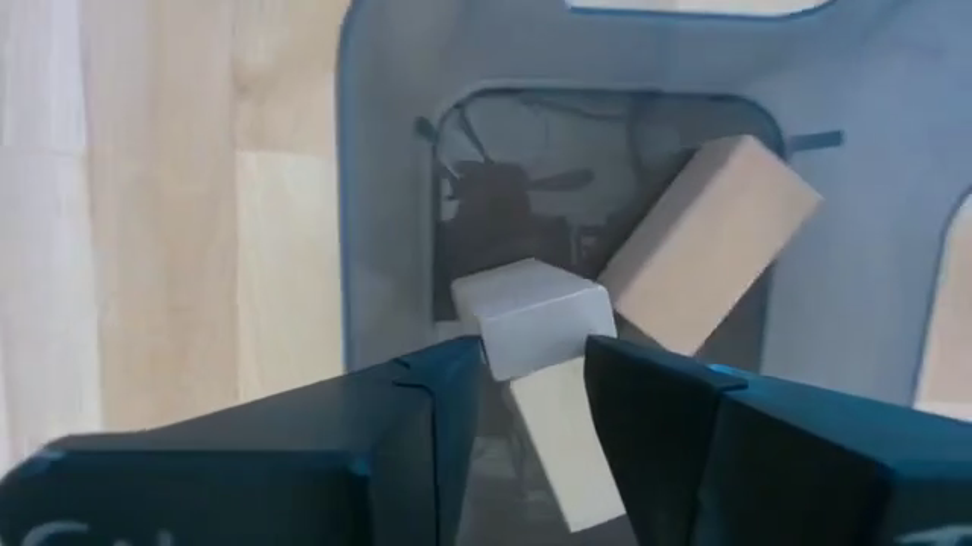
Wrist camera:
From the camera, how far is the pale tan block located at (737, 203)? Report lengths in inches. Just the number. 6
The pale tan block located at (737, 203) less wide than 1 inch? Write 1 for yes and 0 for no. 0
